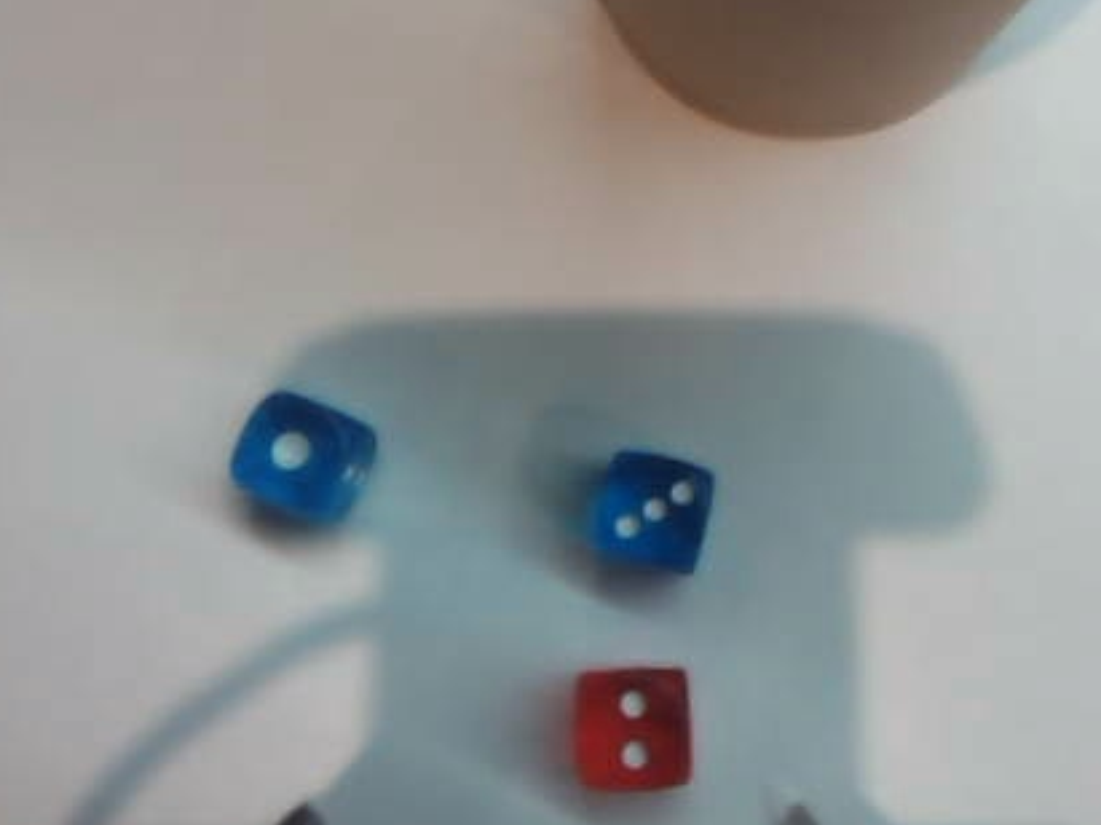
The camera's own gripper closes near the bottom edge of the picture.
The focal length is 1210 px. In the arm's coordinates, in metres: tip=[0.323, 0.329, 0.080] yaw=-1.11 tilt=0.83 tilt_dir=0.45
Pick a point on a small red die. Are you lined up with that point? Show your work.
Small red die: at (630, 711)
Spot straight below the gripper: (578, 776)
Offset right in the picture ≈ 0.004 m
Offset up in the picture ≈ 0.007 m
Picture right, in the arm's axes = (cos(yaw), sin(yaw)) = (cos(-1.11), sin(-1.11)) = (0.445, -0.896)
Picture up, in the arm's axes = (-sin(yaw), cos(yaw)) = (0.896, 0.445)
Move = offset right × picture right + offset up × picture up = 0.004 × (0.445, -0.896) + 0.007 × (0.896, 0.445) = (0.008, 0.000) m
New position = tip + move = (0.323, 0.329) + (0.008, 0.000) = (0.331, 0.329) m
Length of the move = √(0.008² + 0.000²) = 0.008 m
Lined up (within 0.02 m)? 0.008 < 0.02, so yes
